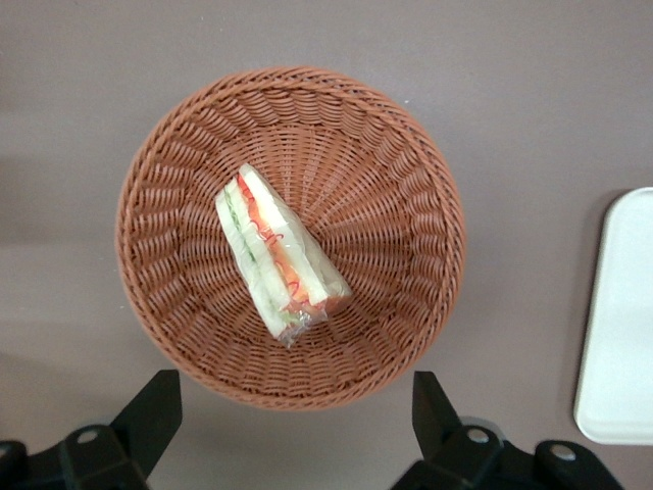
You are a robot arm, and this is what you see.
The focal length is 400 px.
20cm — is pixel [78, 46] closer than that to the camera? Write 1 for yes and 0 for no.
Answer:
0
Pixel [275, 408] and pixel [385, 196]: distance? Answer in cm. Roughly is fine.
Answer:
22
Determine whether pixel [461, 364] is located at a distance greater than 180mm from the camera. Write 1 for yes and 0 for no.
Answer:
1
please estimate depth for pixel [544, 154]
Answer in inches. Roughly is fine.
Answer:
14
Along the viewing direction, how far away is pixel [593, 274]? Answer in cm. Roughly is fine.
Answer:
39
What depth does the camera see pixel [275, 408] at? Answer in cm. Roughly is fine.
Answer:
36
